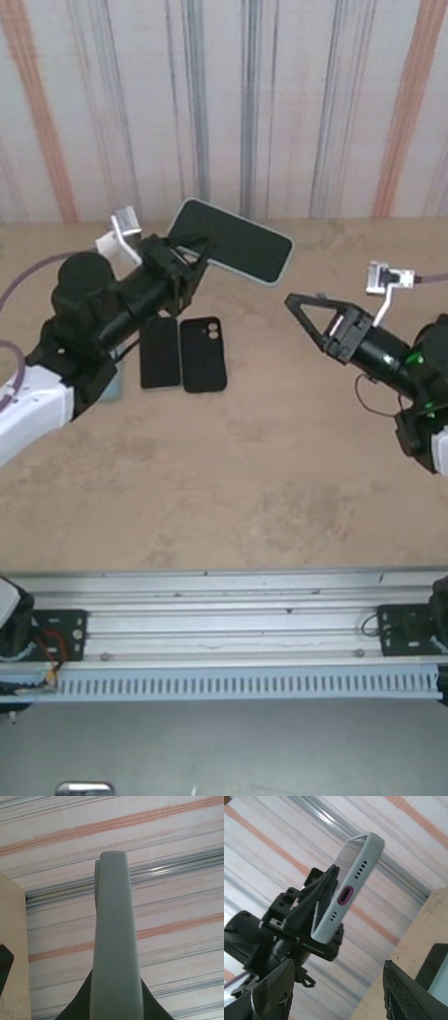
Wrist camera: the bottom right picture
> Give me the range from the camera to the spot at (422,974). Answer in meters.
~0.506 meters
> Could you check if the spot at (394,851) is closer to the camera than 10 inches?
no
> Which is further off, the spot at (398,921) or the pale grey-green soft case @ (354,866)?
the spot at (398,921)
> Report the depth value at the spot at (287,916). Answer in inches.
~7.9 inches
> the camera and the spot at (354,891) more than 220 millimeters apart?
no
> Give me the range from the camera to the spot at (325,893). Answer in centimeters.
~19.5 centimeters
